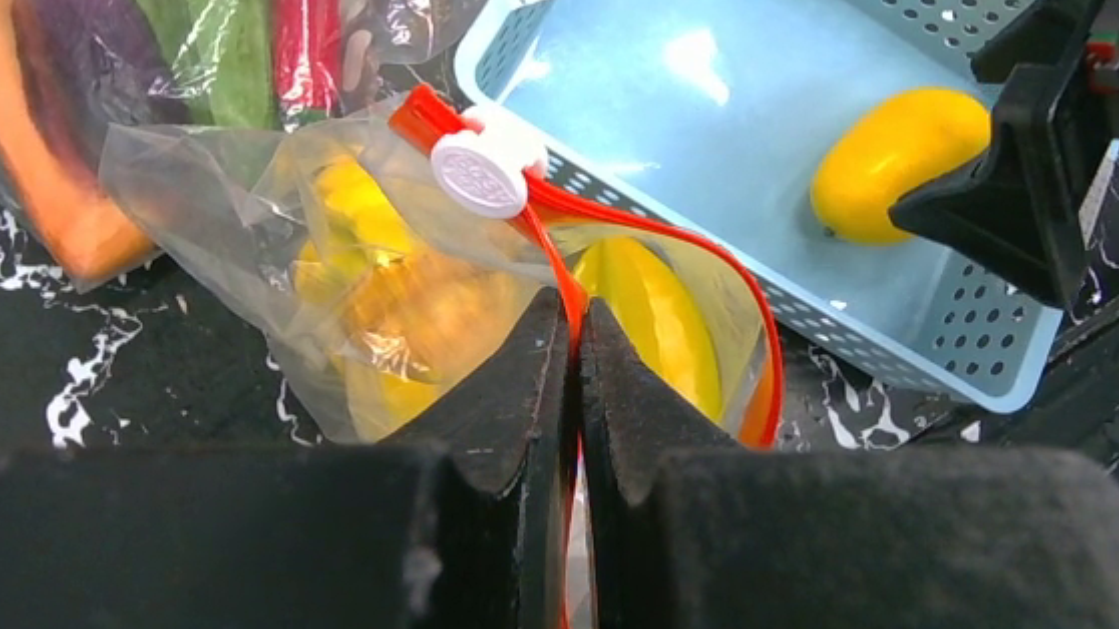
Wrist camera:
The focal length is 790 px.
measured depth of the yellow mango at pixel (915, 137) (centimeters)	40.5
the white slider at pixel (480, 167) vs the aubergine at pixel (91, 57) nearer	white slider
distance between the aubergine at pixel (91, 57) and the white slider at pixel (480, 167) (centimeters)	27.4
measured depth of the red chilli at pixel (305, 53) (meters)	0.346
